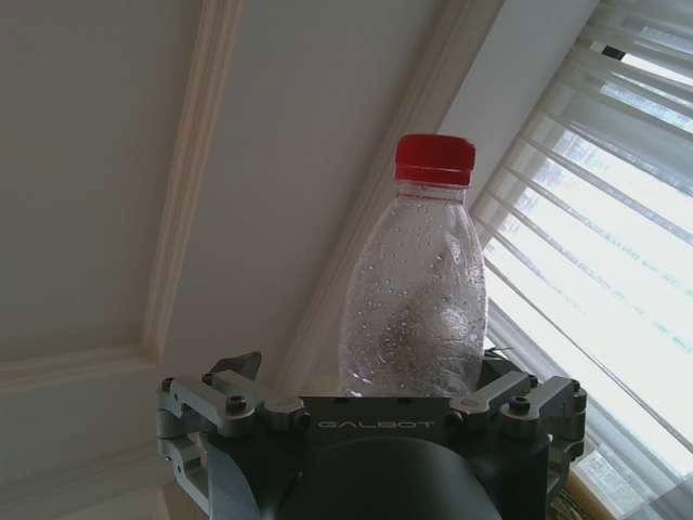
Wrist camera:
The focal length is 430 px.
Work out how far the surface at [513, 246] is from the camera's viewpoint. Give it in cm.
261.3
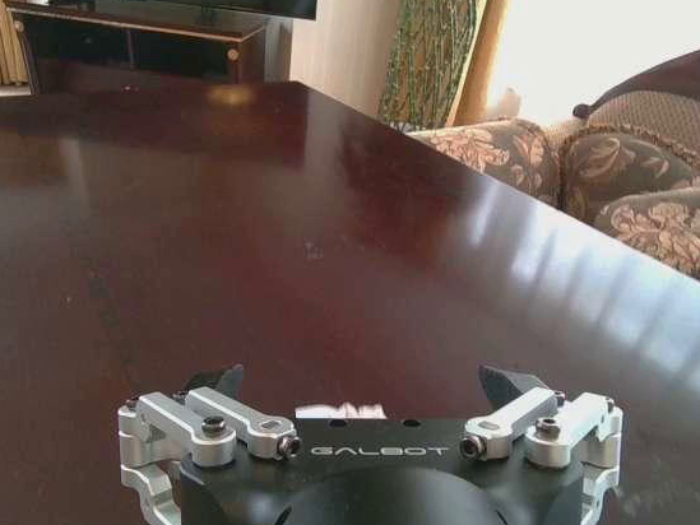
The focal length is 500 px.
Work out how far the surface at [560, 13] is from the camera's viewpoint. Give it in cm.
217.1
